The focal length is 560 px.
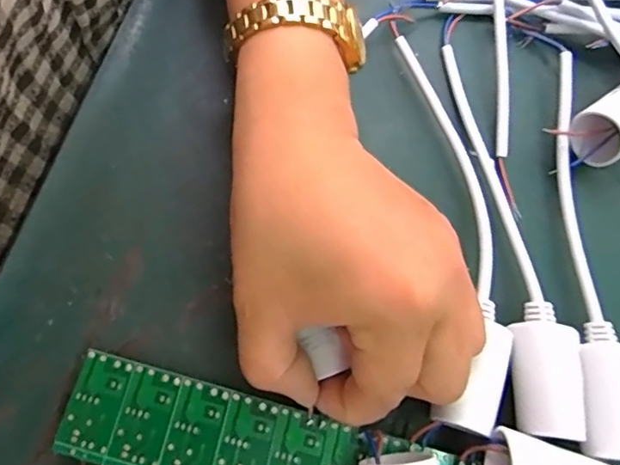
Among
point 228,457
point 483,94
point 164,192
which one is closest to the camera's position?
point 228,457

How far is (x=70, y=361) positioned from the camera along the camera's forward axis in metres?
0.232

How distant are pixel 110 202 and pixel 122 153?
0.079 feet

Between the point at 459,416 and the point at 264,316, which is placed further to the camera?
the point at 459,416

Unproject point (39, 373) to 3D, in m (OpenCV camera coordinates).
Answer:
(-0.114, 0.059, 0.229)

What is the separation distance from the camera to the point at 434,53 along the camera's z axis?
28.8cm

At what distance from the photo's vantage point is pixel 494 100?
282mm

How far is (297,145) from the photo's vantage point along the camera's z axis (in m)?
0.193

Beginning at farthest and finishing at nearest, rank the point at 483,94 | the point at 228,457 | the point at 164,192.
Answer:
1. the point at 483,94
2. the point at 164,192
3. the point at 228,457

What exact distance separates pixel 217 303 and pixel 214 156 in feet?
0.225

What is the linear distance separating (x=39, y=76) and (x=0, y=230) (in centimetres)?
8.0

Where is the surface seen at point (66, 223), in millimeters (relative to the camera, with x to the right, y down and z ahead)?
(-110, -4, 241)

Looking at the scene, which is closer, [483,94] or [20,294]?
[20,294]

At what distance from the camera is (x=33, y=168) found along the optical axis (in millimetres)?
265

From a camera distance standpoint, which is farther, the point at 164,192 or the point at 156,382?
the point at 164,192

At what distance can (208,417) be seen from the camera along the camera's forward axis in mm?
224

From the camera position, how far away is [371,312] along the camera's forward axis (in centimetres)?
17.8

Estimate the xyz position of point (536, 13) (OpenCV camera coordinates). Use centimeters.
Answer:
(11.7, -11.5, 29.4)

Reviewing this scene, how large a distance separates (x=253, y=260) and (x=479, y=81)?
6.49 inches

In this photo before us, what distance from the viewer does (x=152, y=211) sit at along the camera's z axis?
248 millimetres

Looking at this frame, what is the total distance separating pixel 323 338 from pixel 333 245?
5.5 centimetres

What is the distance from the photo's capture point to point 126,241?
245 mm

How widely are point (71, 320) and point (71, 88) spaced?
0.117m
